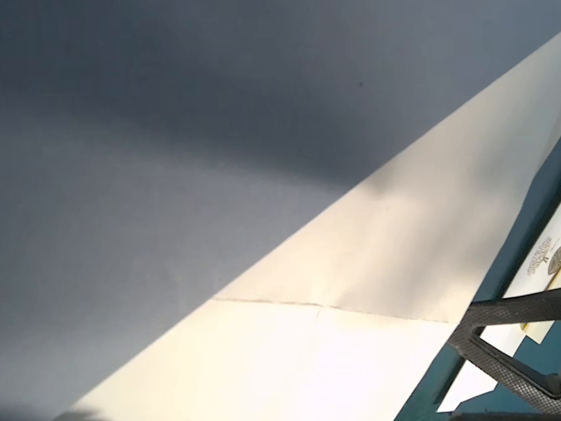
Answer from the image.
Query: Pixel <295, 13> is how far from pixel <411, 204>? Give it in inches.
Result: Approx. 2.9 inches.
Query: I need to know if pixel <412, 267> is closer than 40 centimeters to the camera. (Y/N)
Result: Y.
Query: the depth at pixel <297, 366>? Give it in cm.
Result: Approx. 13.2 centimeters.
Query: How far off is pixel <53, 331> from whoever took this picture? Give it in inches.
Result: Approx. 3.2 inches.
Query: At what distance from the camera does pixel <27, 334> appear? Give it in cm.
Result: Approx. 7.8 centimeters.
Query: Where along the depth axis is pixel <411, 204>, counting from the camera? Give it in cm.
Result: Approx. 12.9 centimeters.
